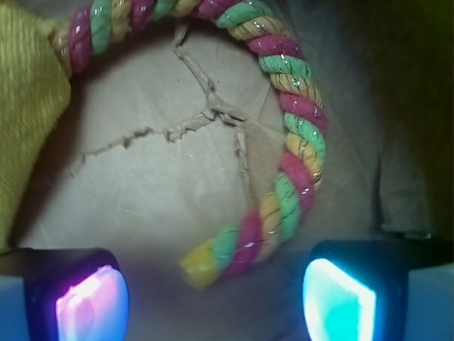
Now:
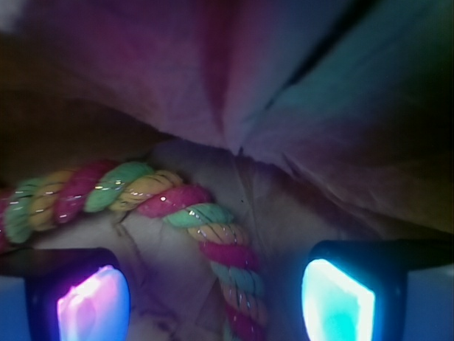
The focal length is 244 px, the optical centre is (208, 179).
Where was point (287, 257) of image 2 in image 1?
[332, 60]
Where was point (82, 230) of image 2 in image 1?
[149, 51]
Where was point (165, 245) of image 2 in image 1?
[222, 57]
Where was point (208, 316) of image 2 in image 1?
[269, 114]
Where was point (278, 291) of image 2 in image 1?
[329, 91]
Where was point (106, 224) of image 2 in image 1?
[168, 44]
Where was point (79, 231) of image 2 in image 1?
[146, 52]
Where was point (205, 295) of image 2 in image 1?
[265, 96]
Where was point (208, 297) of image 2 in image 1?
[267, 98]
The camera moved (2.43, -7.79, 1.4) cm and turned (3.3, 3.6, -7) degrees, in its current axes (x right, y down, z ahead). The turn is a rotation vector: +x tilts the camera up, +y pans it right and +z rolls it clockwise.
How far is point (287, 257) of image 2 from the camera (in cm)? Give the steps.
In image 1: (332, 60)
Lens distortion: too large to triangulate
Depth by eye ≈ 10.6 cm
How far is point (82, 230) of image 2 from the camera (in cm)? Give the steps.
In image 1: (149, 51)
Lens distortion: small
Corrected for the turn = (149, 51) rotated by (-3.3, -3.6, 7) degrees = (150, 60)
Parallax in y = 60 − 230 = -170 px
Pixels from centre = 60 − 179 = -119 px
Depth = (focal length × move down − pixels from centre × move ahead) / parallax = (244 × (-7.79) − (-119) × 1.4) / (-170) = (-1900.76 − (-166.6)) / (-170) = -1734.16 / (-170) = 10.2 cm
